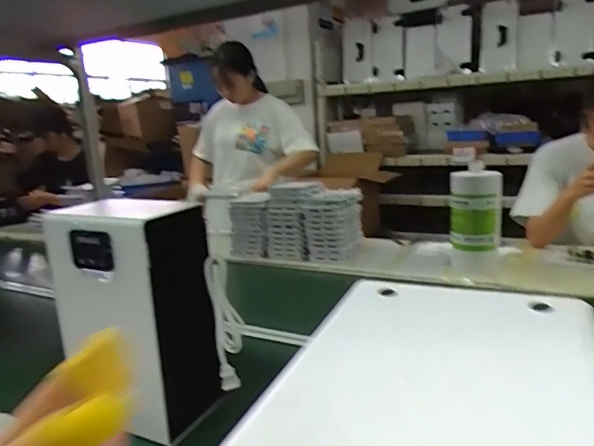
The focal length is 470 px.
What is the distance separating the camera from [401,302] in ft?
0.93

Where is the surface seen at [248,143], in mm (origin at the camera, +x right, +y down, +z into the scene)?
(-214, -351, 2069)

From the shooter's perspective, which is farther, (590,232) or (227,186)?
(227,186)

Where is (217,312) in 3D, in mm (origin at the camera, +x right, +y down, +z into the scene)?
(-124, 140, 736)

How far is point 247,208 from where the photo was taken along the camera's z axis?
1.59m

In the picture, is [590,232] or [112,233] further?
[590,232]

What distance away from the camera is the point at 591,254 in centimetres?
129.8

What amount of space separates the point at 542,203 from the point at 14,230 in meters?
2.34

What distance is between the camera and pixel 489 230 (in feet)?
4.19

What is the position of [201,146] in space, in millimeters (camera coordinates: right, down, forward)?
(-459, -366, 2261)

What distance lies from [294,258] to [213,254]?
794 millimetres

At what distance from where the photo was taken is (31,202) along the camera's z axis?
256.8 cm

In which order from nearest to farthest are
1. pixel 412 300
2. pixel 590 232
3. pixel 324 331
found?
pixel 324 331 → pixel 412 300 → pixel 590 232

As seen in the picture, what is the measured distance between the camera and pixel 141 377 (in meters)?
0.67

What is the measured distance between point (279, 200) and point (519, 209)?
80.6 centimetres

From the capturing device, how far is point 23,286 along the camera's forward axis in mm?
1544

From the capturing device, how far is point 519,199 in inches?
62.74

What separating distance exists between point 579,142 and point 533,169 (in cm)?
15.5

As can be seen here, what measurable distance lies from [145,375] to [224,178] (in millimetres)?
1524

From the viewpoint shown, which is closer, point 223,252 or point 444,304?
point 444,304

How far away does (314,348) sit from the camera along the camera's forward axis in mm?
242

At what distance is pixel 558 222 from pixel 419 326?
1.28 metres

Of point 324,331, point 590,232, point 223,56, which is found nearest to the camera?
point 324,331
